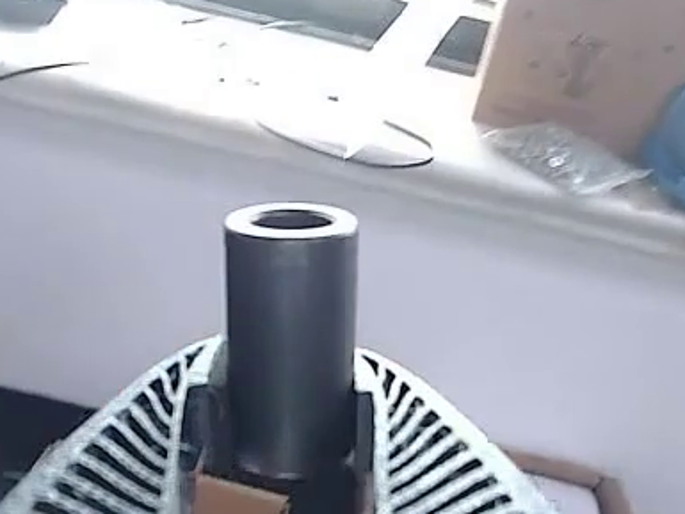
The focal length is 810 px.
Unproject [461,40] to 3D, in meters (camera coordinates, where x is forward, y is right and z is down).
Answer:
(0.579, 0.085, -0.155)

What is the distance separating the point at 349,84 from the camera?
0.54 m

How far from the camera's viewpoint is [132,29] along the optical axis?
21.96 inches

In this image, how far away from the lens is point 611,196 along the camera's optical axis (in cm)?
50.6

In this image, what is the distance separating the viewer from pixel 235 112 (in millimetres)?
494

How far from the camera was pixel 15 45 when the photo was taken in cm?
49.8

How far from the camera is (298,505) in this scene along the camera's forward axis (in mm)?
591

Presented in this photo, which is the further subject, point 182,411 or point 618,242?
point 618,242

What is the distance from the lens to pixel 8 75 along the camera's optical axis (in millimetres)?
486

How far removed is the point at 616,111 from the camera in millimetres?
500

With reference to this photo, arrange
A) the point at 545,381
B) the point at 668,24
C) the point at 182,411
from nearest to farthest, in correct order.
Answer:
the point at 182,411 < the point at 668,24 < the point at 545,381

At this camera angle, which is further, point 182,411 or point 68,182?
point 68,182

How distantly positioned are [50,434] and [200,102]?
11.32 inches

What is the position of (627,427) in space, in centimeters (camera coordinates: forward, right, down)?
(59.8, 20.5, 12.3)

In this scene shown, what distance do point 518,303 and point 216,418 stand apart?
1.500 feet

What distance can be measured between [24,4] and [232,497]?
1.130 feet

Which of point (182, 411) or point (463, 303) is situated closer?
point (182, 411)

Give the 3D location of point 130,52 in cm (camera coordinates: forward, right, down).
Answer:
(52.5, -13.9, -13.5)

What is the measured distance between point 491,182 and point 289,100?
0.452ft

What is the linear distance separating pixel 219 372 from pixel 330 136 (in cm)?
37.5

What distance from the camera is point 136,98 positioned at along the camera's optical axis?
1.615 ft

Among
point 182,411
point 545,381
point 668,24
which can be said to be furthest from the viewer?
point 545,381

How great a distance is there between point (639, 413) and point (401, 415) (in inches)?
20.60
